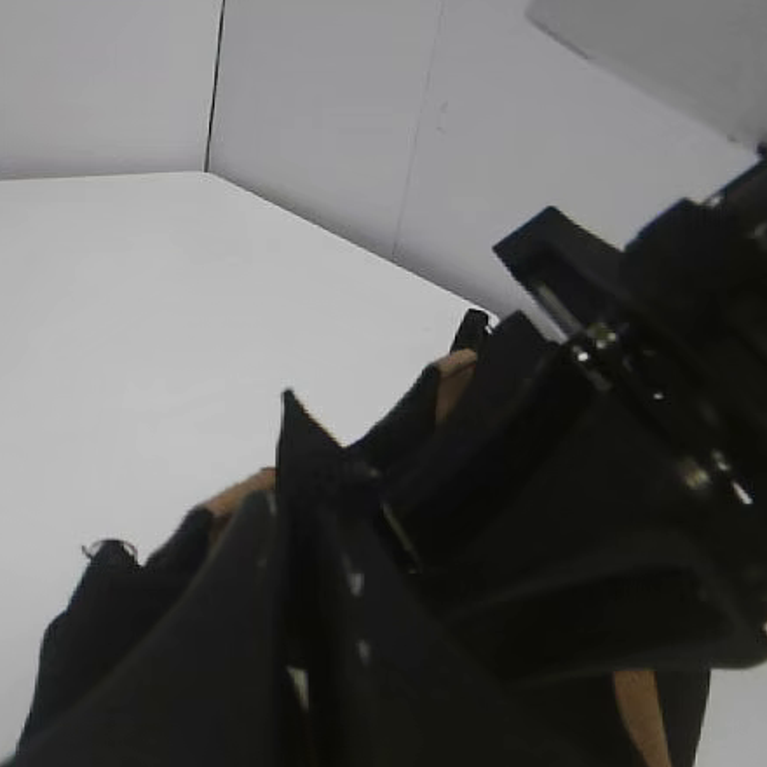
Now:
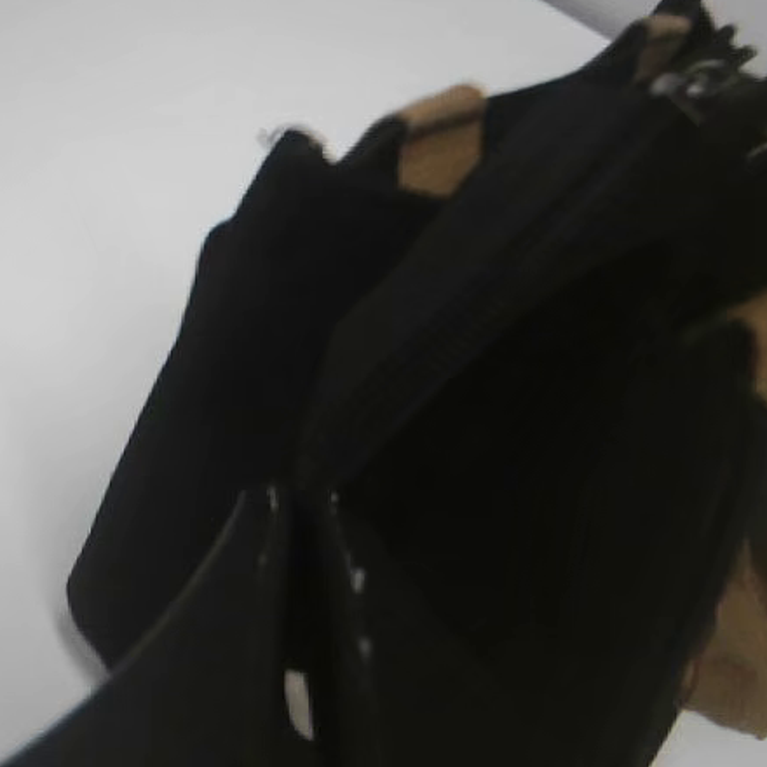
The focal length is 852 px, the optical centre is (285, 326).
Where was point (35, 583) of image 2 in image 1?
out of view
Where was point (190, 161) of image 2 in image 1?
[66, 499]
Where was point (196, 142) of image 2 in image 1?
[71, 479]
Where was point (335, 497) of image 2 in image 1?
on the gripper
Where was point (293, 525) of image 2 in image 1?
on the gripper
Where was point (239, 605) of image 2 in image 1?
on the gripper
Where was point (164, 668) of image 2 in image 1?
on the gripper
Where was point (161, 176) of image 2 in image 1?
[36, 520]
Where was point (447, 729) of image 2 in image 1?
on the gripper
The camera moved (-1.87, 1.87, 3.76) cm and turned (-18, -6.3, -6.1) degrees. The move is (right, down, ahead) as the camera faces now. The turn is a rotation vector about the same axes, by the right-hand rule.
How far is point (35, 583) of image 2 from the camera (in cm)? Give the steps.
Same point in image 1: out of view, so can't triangulate
Depth by eye ≈ 25.1 cm
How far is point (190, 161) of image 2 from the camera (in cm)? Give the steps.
Same point in image 1: (66, 499)
Lens distortion: small
Corrected for the turn = (66, 499) rotated by (18, 6.3, 6.1) degrees = (163, 209)
Parallax in y = 209 − 161 = 48 px
Pixels from centre = 209 − 326 = -117 px
Depth = (focal length × move down − pixels from centre × move ahead) ÷ parallax = (852 × 1.87 − (-117) × 3.76) ÷ 48 = (1593.24 − (-439.92)) ÷ 48 = 2033.16 ÷ 48 = 42.4 cm
